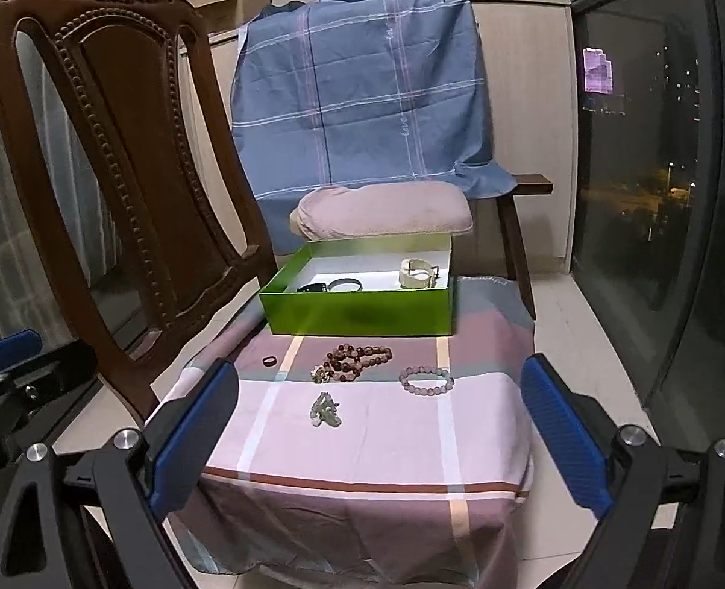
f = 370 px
the spot at pixel 117,263 distance from lens: 1.54 m.
lens-to-spot at pixel 539,319 distance: 1.17 m.
deeper of the spot at pixel 461,442 and the spot at pixel 135,255: The spot at pixel 135,255.
the spot at pixel 523,38 distance from lens: 0.98 m.
distance from camera to the spot at pixel 581,150: 1.14 m.
